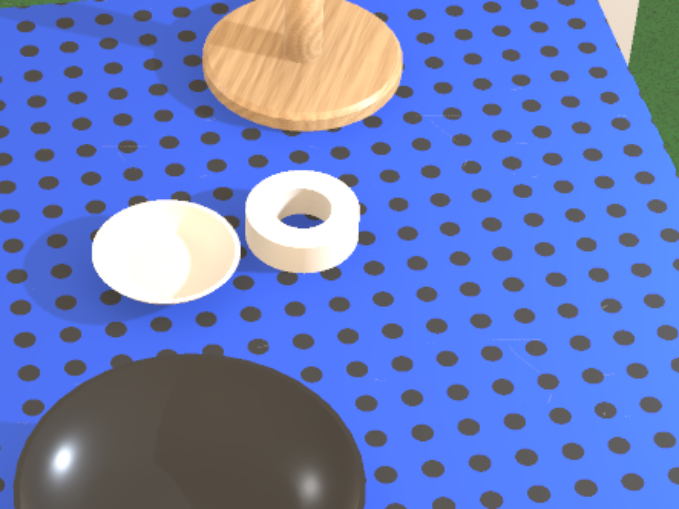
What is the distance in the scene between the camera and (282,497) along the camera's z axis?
1044 mm

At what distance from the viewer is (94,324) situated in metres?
1.130

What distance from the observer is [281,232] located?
115.8cm

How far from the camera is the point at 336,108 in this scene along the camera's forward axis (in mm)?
1241

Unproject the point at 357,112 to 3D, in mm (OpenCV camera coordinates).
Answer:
(11, -82, 1246)

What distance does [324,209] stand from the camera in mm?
1187

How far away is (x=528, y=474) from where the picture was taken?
3.501ft

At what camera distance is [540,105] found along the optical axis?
1.272 metres

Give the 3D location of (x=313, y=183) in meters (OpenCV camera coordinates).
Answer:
(-0.014, -0.039, 1.187)

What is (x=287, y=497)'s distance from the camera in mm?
1043

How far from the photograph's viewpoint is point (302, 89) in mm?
1252

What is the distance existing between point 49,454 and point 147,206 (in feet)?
0.630

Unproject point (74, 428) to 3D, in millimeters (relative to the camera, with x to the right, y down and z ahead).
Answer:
(-129, 85, 1046)
